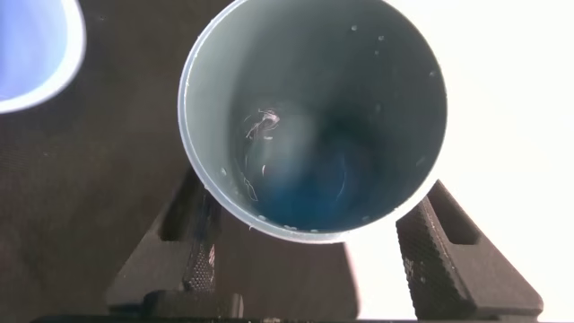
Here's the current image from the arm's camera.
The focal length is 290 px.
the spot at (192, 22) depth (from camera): 0.29 m.
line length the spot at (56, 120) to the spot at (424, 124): 0.24 m.
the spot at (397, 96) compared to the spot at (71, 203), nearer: The spot at (397, 96).
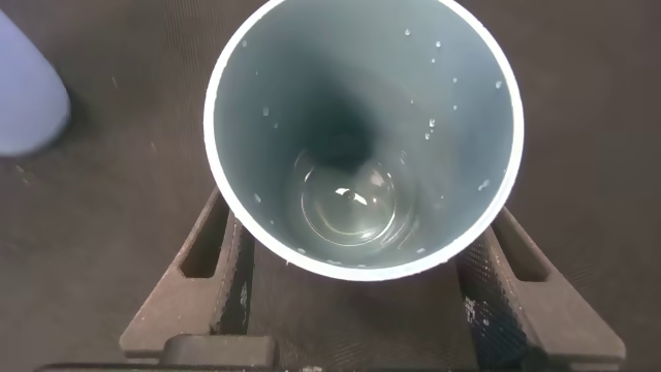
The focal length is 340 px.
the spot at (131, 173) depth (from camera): 0.18 m.
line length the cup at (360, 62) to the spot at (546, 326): 0.09 m.
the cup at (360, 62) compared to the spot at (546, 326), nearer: The spot at (546, 326).
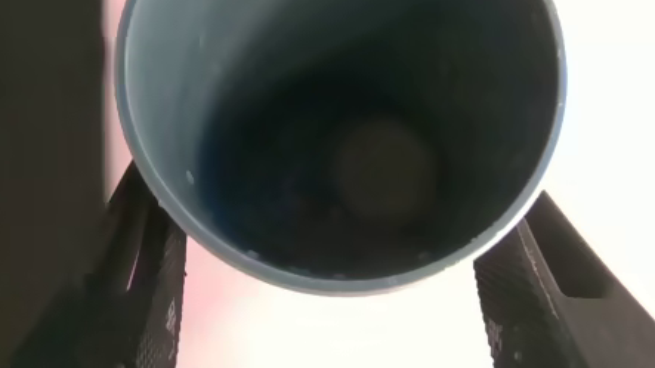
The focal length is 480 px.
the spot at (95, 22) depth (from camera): 0.38 m.
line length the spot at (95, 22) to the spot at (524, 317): 0.40 m.
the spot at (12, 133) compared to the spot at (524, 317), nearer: The spot at (524, 317).
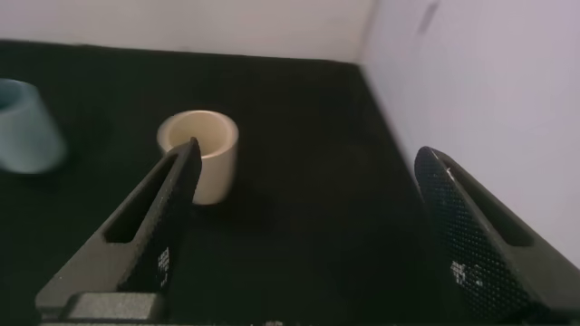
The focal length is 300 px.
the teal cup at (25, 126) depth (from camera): 0.34 m.
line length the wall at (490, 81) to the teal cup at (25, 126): 0.56 m.
